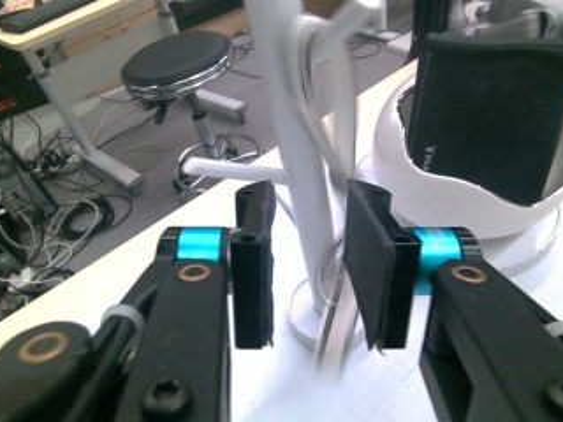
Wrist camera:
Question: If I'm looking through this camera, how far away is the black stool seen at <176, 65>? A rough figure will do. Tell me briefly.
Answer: The estimated depth of the black stool seen at <176, 65> from the camera is 984mm.

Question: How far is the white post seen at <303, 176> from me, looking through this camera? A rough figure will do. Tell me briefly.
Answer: The depth of the white post seen at <303, 176> is 182mm.

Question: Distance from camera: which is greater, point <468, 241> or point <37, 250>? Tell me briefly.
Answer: Comparing point <468, 241> with point <37, 250>, the object at greater depth is point <37, 250>.

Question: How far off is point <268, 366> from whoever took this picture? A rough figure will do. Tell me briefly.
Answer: In this image, the depth of point <268, 366> is roughly 255mm.

